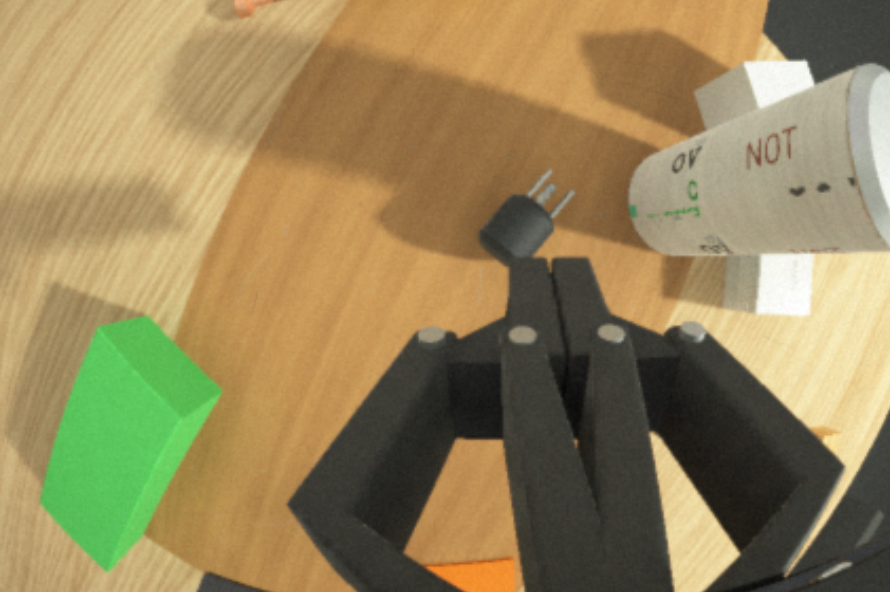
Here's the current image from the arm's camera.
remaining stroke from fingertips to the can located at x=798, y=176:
6 millimeters
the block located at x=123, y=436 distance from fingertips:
184 millimeters
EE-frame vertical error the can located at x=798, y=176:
31 millimeters up
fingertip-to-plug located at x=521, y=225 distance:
63 millimeters
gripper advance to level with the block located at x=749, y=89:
100 millimeters
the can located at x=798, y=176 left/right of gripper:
Right
